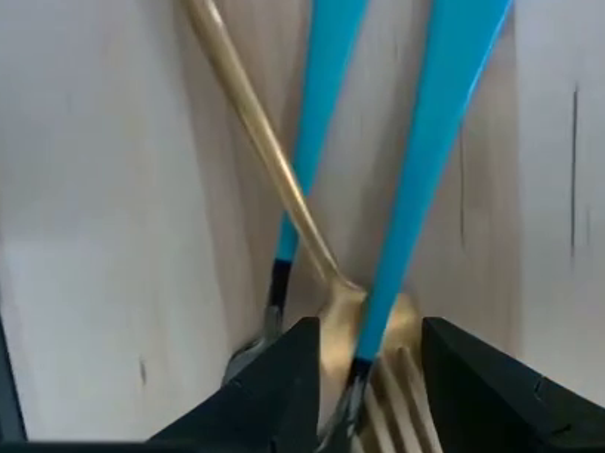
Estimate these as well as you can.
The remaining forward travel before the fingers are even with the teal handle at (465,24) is 1.3 centimetres.
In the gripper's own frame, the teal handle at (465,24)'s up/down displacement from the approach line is 6.7 centimetres up.
